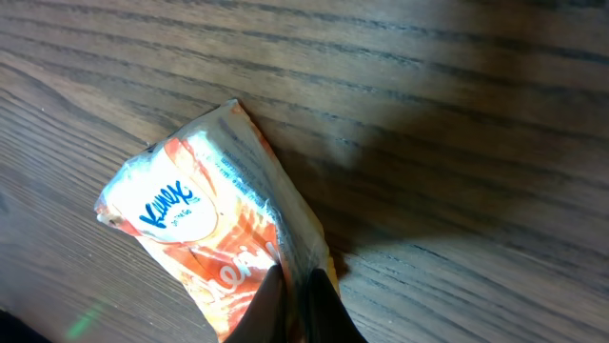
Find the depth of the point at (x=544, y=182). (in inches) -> 3 inches
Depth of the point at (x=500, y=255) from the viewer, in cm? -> 8 centimeters
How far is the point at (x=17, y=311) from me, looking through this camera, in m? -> 0.35 meters
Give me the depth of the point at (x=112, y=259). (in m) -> 0.18 meters
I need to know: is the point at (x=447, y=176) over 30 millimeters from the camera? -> yep
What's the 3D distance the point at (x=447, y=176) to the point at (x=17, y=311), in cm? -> 47 centimeters
